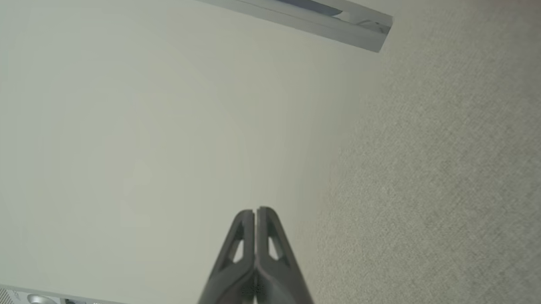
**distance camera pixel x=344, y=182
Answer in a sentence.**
That's 14.2 inches.

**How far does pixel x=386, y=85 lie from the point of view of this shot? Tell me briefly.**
12.9 inches from the camera.

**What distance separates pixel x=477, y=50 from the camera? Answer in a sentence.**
Pixel x=477, y=50 sits about 8.0 inches away.

